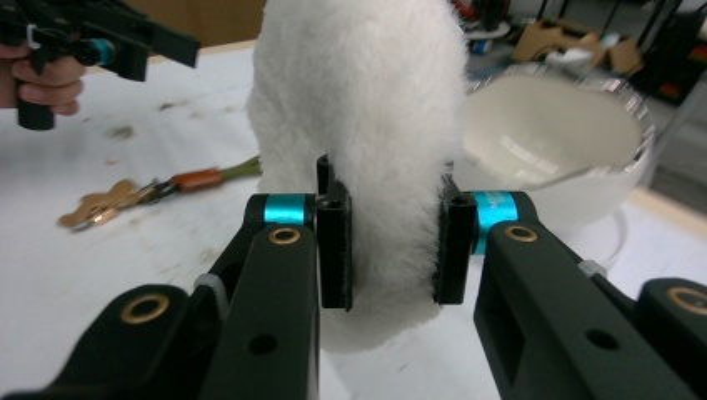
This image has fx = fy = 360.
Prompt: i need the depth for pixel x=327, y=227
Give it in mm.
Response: Approximately 85 mm.

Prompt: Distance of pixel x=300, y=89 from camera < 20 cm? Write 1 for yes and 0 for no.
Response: 1

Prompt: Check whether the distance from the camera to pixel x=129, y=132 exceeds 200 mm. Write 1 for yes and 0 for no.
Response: 1

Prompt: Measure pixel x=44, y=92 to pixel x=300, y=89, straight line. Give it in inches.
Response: Approximately 11.0 in.

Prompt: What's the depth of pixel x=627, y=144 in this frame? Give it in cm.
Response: Approximately 23.4 cm.

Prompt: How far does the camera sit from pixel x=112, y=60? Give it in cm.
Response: Approximately 23.2 cm.

